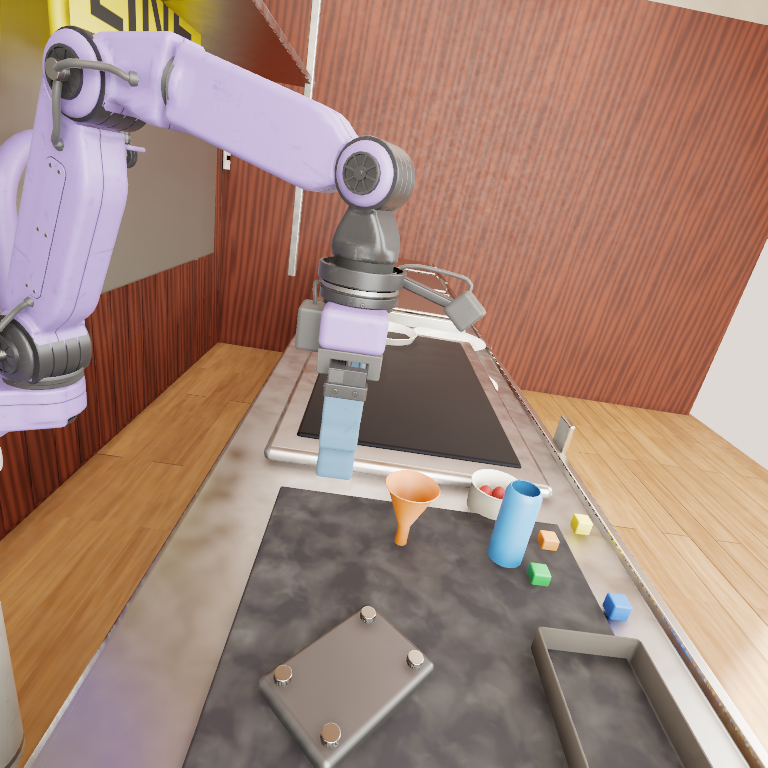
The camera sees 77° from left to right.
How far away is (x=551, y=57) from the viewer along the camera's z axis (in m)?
3.154

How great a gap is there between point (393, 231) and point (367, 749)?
46.4 centimetres

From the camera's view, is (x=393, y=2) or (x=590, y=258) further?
(x=590, y=258)

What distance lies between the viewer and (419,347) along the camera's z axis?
5.166 feet

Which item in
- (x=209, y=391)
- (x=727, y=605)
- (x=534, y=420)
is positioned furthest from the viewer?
(x=209, y=391)

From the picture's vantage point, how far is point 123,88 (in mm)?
386

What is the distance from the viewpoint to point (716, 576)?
216.0 cm

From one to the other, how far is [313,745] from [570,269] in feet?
12.332

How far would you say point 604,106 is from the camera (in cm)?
325.9

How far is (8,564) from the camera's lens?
160.0 cm

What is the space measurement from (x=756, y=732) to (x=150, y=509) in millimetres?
2229

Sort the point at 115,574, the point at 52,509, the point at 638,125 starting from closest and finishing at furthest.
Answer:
the point at 115,574 → the point at 52,509 → the point at 638,125

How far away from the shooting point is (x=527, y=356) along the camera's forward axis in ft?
12.890

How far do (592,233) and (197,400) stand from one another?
3016 millimetres

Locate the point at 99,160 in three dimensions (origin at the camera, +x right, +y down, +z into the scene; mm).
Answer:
(-256, -201, 432)

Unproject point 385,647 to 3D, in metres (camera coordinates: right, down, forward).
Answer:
(0.002, 0.292, 0.532)

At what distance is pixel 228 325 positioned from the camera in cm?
383.4

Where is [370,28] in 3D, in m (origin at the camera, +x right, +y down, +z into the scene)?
(-0.087, -2.293, 3.096)

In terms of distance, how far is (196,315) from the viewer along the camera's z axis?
3.278 meters

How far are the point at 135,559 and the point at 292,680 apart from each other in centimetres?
149.7

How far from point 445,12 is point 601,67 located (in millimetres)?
1088

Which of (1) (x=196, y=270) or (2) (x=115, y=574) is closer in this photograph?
(2) (x=115, y=574)

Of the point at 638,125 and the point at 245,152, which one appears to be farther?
the point at 638,125
